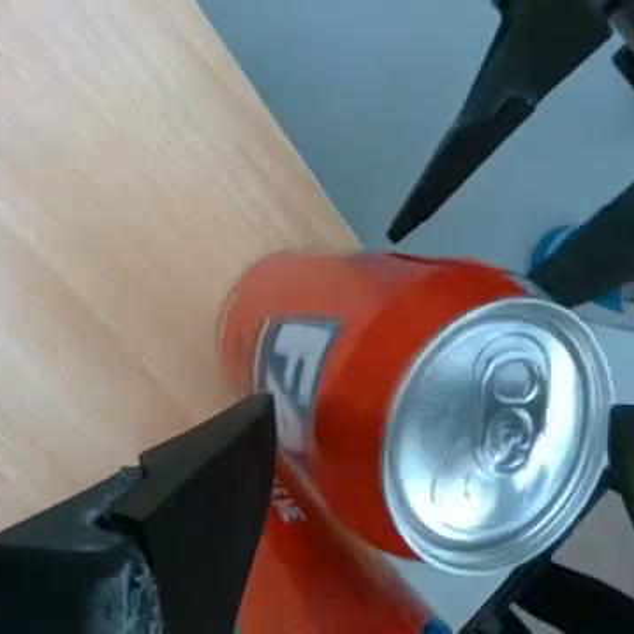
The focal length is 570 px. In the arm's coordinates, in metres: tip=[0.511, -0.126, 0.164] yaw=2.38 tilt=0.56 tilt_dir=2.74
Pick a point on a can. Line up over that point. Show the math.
Can: pixel (407, 351)
Spot straight below the gripper: (439, 421)
Error right in the image ~ -0.009 m
Error up in the image ~ 0.015 m
Image right, in the arm's axes = (cos(yaw), sin(yaw)) = (cos(2.38), sin(2.38)) = (-0.724, 0.690)
Image up, in the arm's axes = (-sin(yaw), cos(yaw)) = (-0.690, -0.724)
Move = error right * image right + error up * image up = -0.009 * (-0.724, 0.690) + 0.015 * (-0.690, -0.724) = (-0.004, -0.017) m
New position = tip + move = (0.511, -0.126) + (-0.004, -0.017) = (0.507, -0.143) m
Length of the move = sqrt((-0.004)**2 + (-0.017)**2) = 0.017 m
Lined up already (within 0.02 m)? 0.017 < 0.02, so yes
